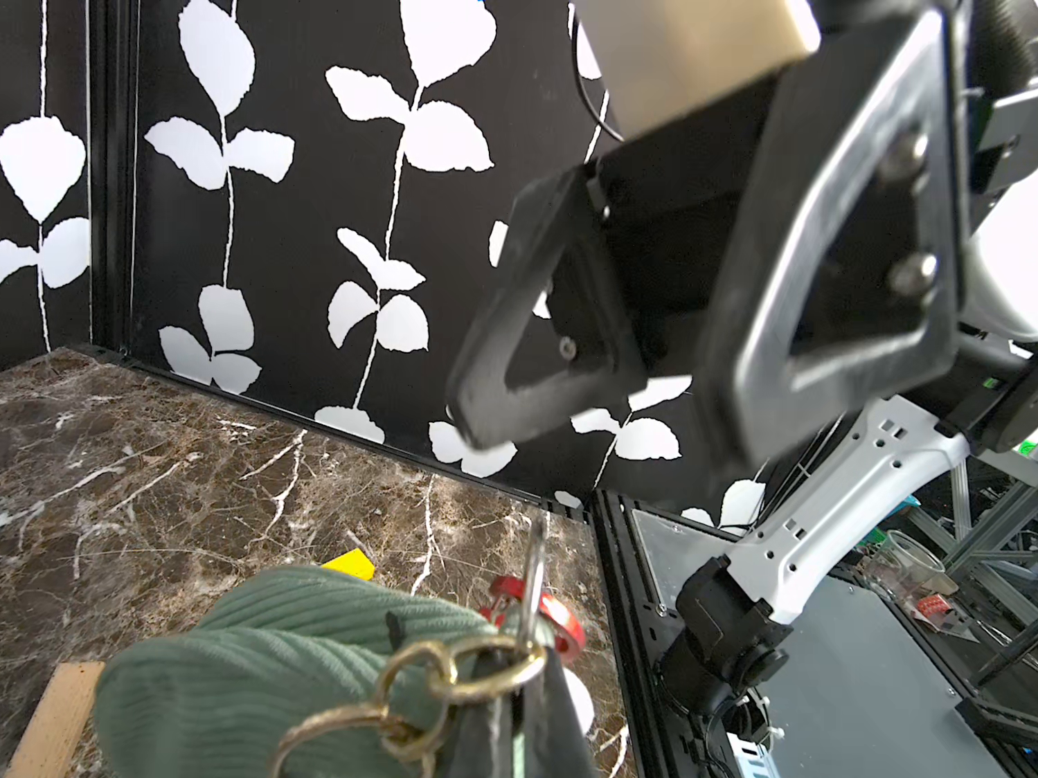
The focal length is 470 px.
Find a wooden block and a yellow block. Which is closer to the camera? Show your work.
Wooden block: pixel (35, 774), depth ~ 25.9 cm
Yellow block: pixel (359, 561), depth ~ 45.0 cm
Comparison: 25.9 < 45.0
Closer: wooden block
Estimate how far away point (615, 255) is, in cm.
13.6
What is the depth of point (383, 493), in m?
0.560
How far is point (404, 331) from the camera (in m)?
0.645
